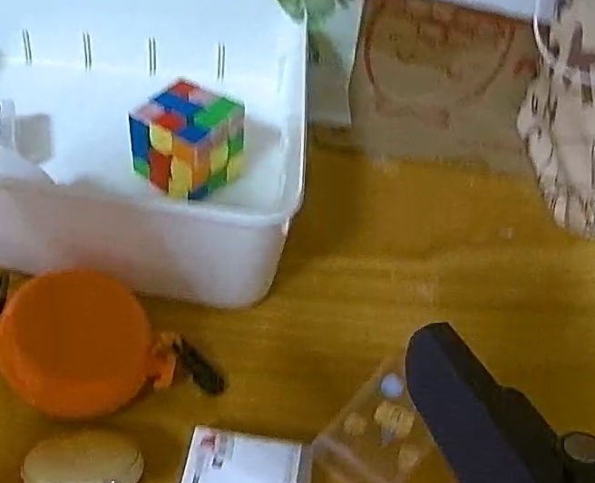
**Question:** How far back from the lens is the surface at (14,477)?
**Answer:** About 22 cm.

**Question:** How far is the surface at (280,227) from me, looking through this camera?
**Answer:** About 25 cm.

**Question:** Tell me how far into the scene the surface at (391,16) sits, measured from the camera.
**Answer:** About 42 cm.

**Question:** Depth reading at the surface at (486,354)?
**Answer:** About 31 cm.

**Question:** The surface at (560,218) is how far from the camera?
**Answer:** About 39 cm.

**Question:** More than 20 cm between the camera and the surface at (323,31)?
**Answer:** Yes.

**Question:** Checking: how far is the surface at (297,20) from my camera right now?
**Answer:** About 41 cm.

